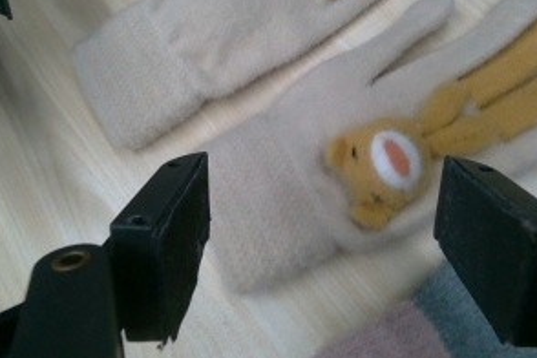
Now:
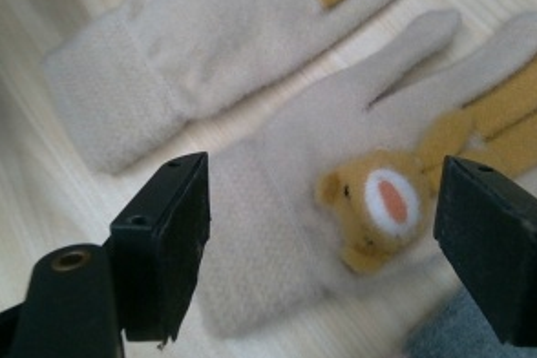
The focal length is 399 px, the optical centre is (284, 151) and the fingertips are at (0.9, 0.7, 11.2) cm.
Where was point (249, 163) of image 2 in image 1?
[263, 134]
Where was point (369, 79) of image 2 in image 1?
[372, 58]
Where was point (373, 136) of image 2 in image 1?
[377, 106]
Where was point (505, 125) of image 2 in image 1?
[497, 94]
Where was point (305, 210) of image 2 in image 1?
[316, 174]
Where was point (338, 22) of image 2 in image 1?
[342, 10]
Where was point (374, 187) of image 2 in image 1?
[379, 145]
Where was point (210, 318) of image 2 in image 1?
[230, 273]
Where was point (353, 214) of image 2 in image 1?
[361, 173]
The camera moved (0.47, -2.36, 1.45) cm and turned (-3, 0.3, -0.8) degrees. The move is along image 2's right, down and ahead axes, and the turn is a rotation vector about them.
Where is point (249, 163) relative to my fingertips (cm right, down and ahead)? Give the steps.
Match in image 1: (263, 134)
Lens distortion: small
Corrected for the turn = (263, 134) rotated by (3, -0.3, 0.8) degrees = (261, 113)
Shift in y = 113 − 163 = -50 px
Pixels from centre = 113 − 151 = -38 px
Depth = (focal length × move down − pixels from centre × move ahead) / shift = (399 × (-2.36) − (-38) × 1.45) / (-50) = (-941.64 − (-55.1)) / (-50) = -886.54 / (-50) = 17.7 cm
Right of the camera = (x − centre x) × depth / focal length = (249 − 284) × 17.7 / 399 = -1.6 cm
Down from the camera = (y − centre y) × depth / focal length = (163 − 151) × 17.7 / 399 = 0.5 cm
Offset = (right, down, depth) − fingertips = (-1.6, 0.5, 17.7) − (0.9, 0.7, 11.2) = (-2.5, -0.2, 6.5) cm
Between the fingers? no
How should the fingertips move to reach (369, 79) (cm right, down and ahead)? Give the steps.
Match in image 1: (372, 58)
Lens distortion: small
Corrected for the turn = (372, 58) rotated by (3, -0.3, 0.8) degrees = (372, 37)
Shift in y = 37 − 79 = -42 px
Pixels from centre = 37 − 151 = -114 px
Depth = (focal length × move down − pixels from centre × move ahead) / shift = (399 × (-2.36) − (-114) × 1.45) / (-42) = (-941.64 − (-165.3)) / (-42) = -776.34 / (-42) = 18.5 cm
Right of the camera = (x − centre x) × depth / focal length = (369 − 284) × 18.5 / 399 = 3.9 cm
Down from the camera = (y − centre y) × depth / focal length = (79 − 151) × 18.5 / 399 = -3.3 cm
Offset = (right, down, depth) − fingertips = (3.9, -3.3, 18.5) − (0.9, 0.7, 11.2) = (3.0, -4.0, 7.3) cm
Between the fingers? no
